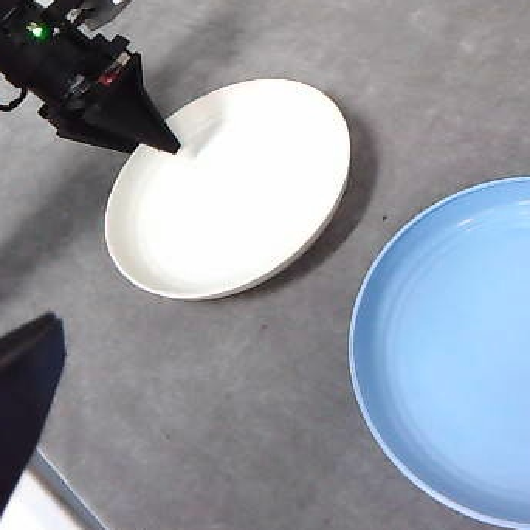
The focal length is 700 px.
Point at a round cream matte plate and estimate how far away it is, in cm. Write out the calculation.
Pixel: (209, 219)
Endpoints: (134, 282), (328, 97)
Size in pixels = √((328 - 134)² + (282 - 97)²) = 268 px
True size ≈ 19.7 cm
Distance from the camera = focal length × true size / size in pixels = 700 × 19.7 / 268 = 51.5 cm
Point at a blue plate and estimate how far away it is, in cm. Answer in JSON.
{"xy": [471, 301], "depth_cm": 41.0}
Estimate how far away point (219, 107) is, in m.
0.591
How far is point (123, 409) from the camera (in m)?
0.459
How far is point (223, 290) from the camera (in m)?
0.459
